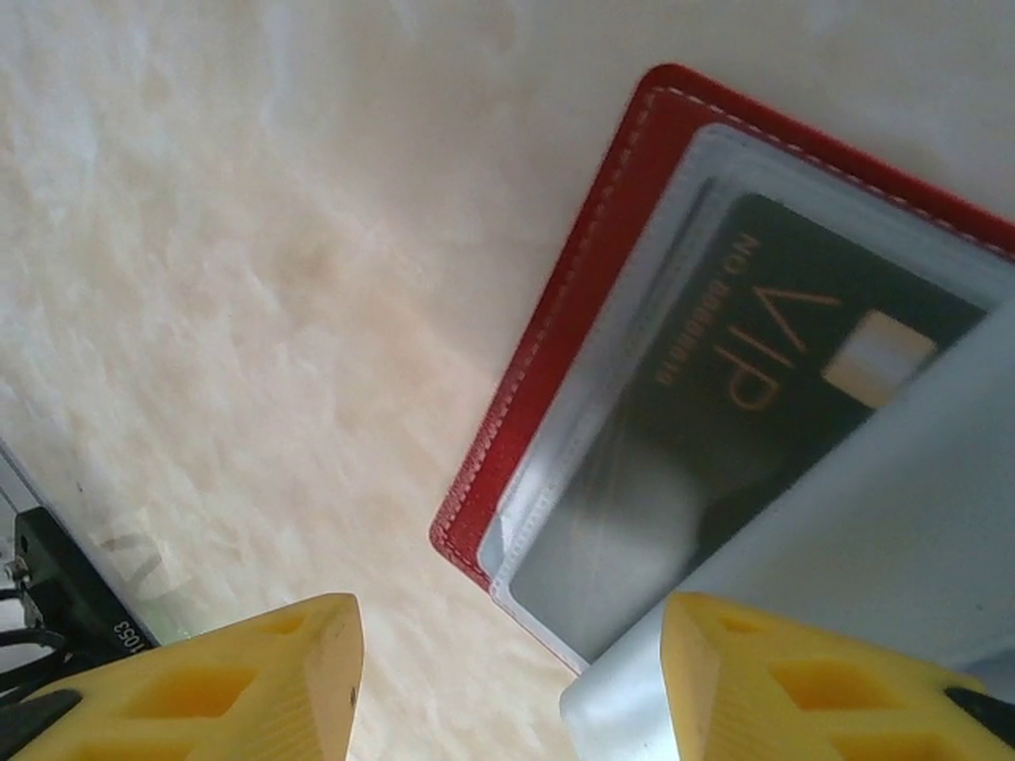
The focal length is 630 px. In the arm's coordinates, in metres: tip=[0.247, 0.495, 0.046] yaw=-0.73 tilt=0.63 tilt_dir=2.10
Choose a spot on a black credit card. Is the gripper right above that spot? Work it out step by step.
Black credit card: pixel (746, 398)
Spot straight below the gripper: (594, 546)
Offset right in the picture ≈ 0.024 m
Offset up in the picture ≈ 0.033 m
Picture right, in the arm's axes = (cos(yaw), sin(yaw)) = (cos(-0.73), sin(-0.73)) = (0.745, -0.667)
Picture up, in the arm's axes = (-sin(yaw), cos(yaw)) = (0.667, 0.745)
Move = offset right × picture right + offset up × picture up = 0.024 × (0.745, -0.667) + 0.033 × (0.667, 0.745) = (0.040, 0.009) m
Target = tip + move = (0.247, 0.495) + (0.040, 0.009) = (0.287, 0.504) m
Length of the move = √(0.040² + 0.009²) = 0.041 m
Lined up (within 0.02 m)? 0.041 ≥ 0.02, so no
